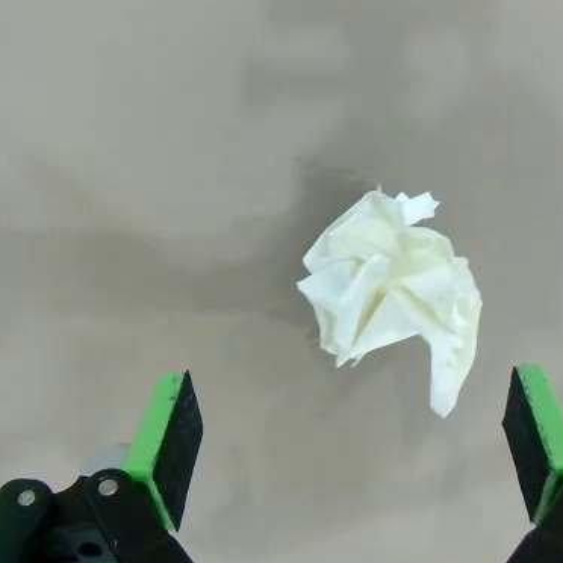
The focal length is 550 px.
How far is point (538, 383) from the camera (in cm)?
12.1
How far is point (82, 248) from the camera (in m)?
0.19
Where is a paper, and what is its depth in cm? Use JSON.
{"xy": [386, 282], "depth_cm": 17.2}
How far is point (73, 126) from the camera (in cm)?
18.3
